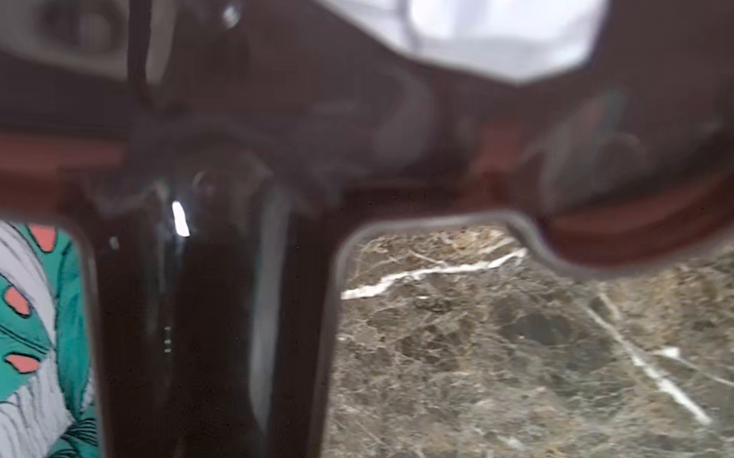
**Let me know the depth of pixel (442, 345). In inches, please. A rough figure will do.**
15 in

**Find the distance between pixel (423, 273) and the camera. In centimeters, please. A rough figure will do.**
39 cm

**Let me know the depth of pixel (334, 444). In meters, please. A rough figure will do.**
0.38 m

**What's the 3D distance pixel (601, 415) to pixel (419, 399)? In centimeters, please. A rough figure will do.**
11 cm

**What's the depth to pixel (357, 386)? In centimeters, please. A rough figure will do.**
38 cm

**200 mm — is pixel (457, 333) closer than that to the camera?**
nope

